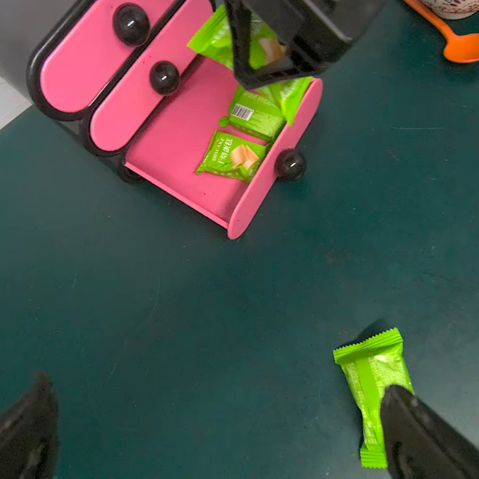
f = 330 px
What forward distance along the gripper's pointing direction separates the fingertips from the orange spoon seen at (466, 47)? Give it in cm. roughly 29.5 centimetres
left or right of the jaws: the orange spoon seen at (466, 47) right
